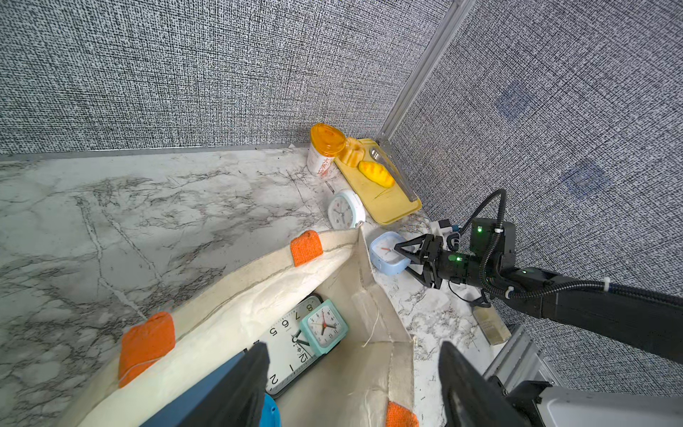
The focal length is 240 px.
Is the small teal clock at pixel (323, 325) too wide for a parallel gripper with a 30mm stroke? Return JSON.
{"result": true}
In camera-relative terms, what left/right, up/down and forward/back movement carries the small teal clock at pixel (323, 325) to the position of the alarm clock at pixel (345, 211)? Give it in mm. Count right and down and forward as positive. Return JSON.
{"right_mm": 32, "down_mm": -176, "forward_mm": 150}
